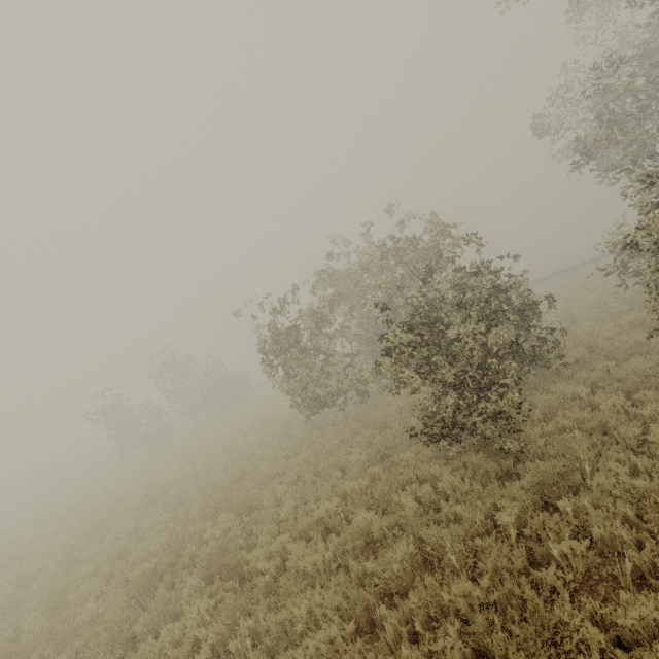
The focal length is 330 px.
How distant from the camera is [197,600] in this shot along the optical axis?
5.73m

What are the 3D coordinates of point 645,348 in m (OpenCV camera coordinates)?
(8.61, 0.52, 8.98)

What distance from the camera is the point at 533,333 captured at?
28.3 feet

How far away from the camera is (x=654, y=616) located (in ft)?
10.5

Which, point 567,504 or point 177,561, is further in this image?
point 177,561

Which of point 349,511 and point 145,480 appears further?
point 145,480

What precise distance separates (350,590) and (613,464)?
4520 millimetres

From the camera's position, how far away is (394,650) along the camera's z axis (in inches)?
161

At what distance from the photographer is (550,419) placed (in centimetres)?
775

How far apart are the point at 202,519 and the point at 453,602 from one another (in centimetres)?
707

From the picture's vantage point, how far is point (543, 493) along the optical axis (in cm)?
574

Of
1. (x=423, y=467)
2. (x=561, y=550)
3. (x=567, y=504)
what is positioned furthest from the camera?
(x=423, y=467)

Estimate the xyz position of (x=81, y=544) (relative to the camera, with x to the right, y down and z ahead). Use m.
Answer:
(-8.54, 7.41, 11.37)

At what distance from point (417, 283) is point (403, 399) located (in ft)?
21.2

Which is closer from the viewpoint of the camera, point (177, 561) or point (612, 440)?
point (612, 440)

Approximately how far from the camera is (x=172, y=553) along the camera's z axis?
26.0 feet

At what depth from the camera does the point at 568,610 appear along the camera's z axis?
342 centimetres

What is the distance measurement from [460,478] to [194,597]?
18.2ft

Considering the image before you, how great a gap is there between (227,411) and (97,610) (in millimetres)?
19436

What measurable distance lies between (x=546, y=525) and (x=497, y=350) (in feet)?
10.8

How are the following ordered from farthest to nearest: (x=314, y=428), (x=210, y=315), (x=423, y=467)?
(x=210, y=315) → (x=314, y=428) → (x=423, y=467)
